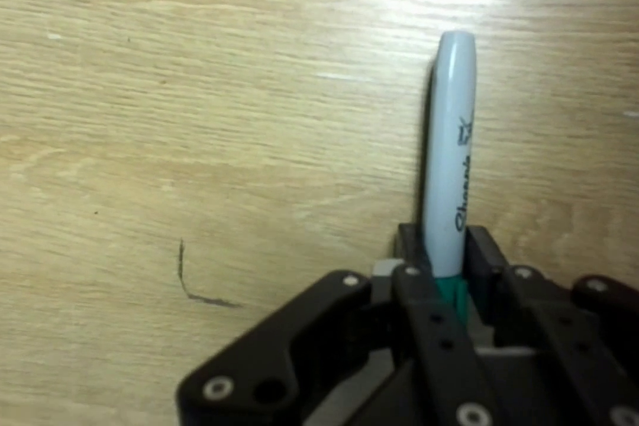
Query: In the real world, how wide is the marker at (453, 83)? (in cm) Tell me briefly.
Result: 1.6 cm, roughly.
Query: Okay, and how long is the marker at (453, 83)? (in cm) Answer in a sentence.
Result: I make the marker at (453, 83) about 9.0 cm.
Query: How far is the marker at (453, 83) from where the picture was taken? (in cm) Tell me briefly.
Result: 15.7 cm from the camera.
